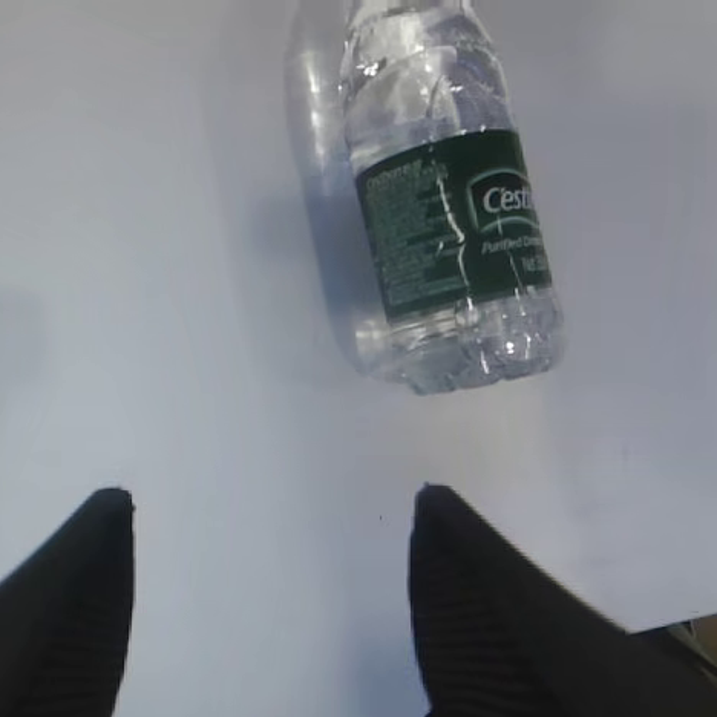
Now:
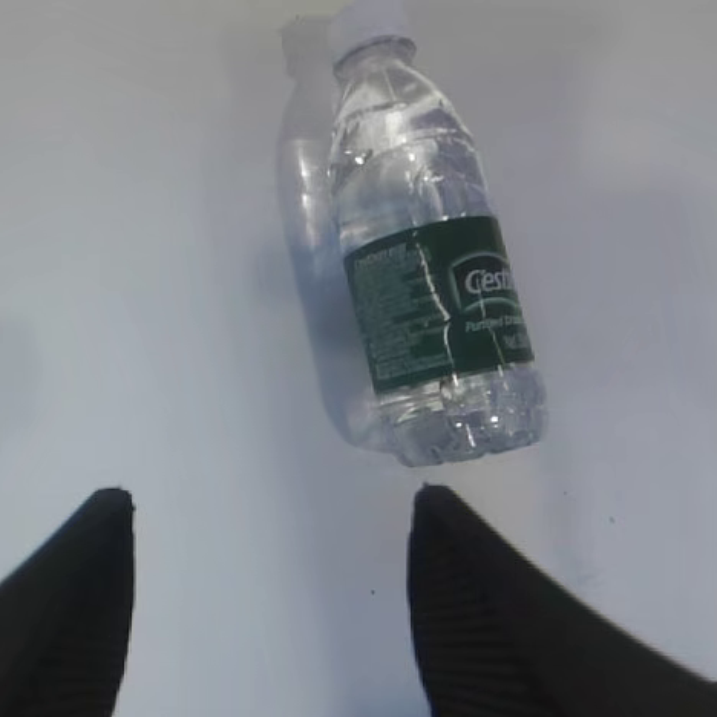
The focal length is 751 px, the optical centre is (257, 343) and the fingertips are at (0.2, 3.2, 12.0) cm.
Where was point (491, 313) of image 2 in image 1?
[509, 233]
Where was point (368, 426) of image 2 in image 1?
[378, 354]
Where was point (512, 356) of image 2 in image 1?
[530, 278]
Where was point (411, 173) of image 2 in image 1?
[428, 84]
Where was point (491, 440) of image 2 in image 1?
[505, 366]
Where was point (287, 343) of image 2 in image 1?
[295, 268]
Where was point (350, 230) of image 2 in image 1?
[361, 150]
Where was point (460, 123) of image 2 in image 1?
[482, 29]
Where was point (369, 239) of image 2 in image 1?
[382, 157]
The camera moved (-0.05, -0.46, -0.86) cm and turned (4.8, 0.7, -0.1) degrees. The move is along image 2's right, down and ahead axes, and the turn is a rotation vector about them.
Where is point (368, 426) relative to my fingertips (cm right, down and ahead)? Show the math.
Same point in image 1: (378, 354)
Lens distortion: small
Corrected for the turn = (378, 354) rotated by (-4.8, -0.7, 0.1) degrees = (369, 417)
Parallax in y = 417 - 426 = -9 px, too small to triangulate
Depth by eye ≈ 31.1 cm
Right of the camera = (x - centre x) · depth / focal length = (368 - 257) · 31.1 / 751 = 4.6 cm
Down from the camera = (y - centre y) · depth / focal length = (426 - 343) · 31.1 / 751 = 3.4 cm
From the fingertips = (right, down, depth) - fingertips = (4.6, 3.4, 31.1) - (0.2, 3.2, 12.0) = (4.4, 0.2, 19.1) cm
Would closing now pinch that exact spot? no
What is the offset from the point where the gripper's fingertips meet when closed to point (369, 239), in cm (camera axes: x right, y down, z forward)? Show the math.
Same point in image 1: (382, 157)
Lens distortion: small
Corrected for the turn = (382, 157) rotated by (-4.8, -0.7, 0.1) degrees = (371, 223)
Parallax in y = 223 - 239 = -16 px
Pixels from centre = 223 - 343 = -120 px
Depth = (focal length · move down - pixels from centre · move ahead) / parallax = (751 · (-0.46) - (-120) · (-0.86)) / (-16) = (-345.46 - 103.2) / (-16) = -448.66 / (-16) = 28.0 cm
Right of the camera = (x - centre x) · depth / focal length = (369 - 257) · 28.0 / 751 = 4.2 cm
Down from the camera = (y - centre y) · depth / focal length = (239 - 343) · 28.0 / 751 = -3.9 cm
From the fingertips = (right, down, depth) - fingertips = (4.2, -3.9, 28.0) - (0.2, 3.2, 12.0) = (4.0, -7.1, 16.0) cm
Would closing now pinch that exact spot? no
